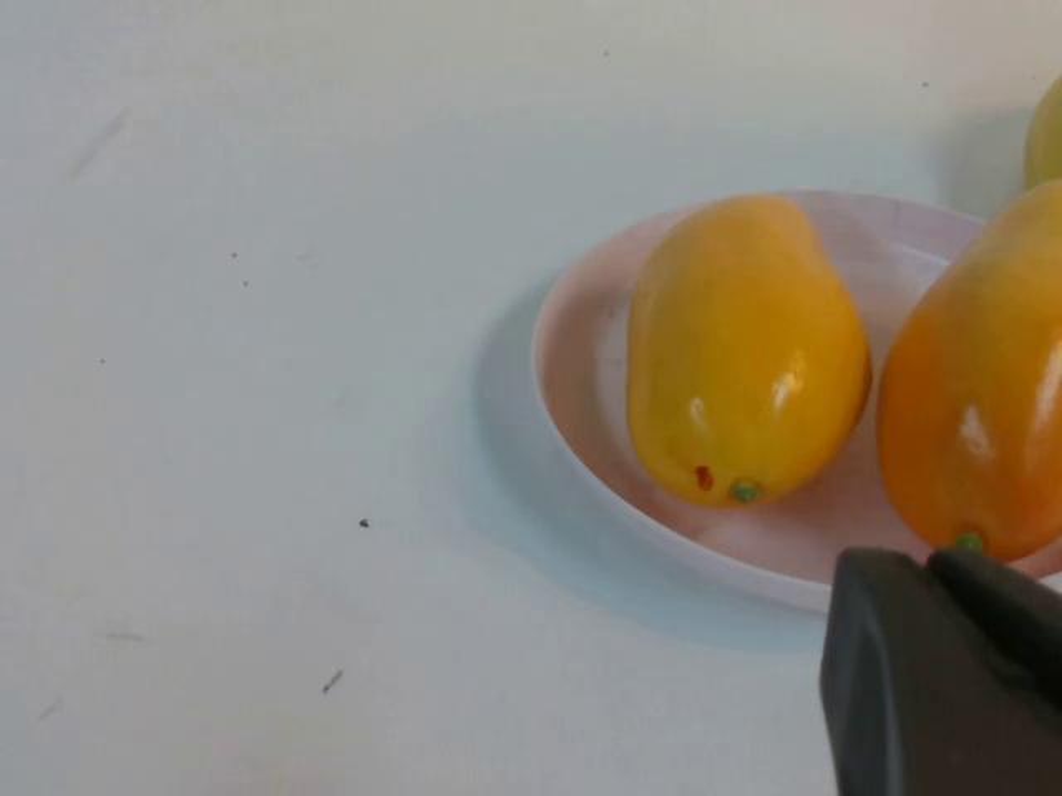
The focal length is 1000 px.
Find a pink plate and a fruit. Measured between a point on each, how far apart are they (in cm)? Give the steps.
Pink plate: pixel (775, 551), depth ≈ 27.0 cm
Fruit: pixel (747, 344), depth ≈ 24.5 cm
Gap across the image ≈ 5.6 cm
Depth gap = 27.0 - 24.5 = 2.5 cm
Distance = √(gap across the image² + depth gap²) = √(5.6² + 2.5²) = 6.1 cm
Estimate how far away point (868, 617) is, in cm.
9.2
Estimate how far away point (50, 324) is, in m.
0.368
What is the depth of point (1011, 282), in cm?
23.9
